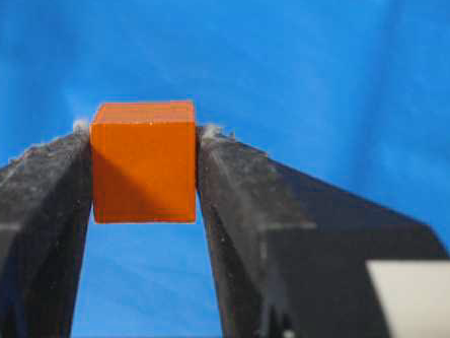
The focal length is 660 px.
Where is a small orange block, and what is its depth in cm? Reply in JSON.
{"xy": [141, 141], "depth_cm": 15.2}
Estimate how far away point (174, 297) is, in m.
0.387
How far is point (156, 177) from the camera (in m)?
0.154
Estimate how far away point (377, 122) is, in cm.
36.4
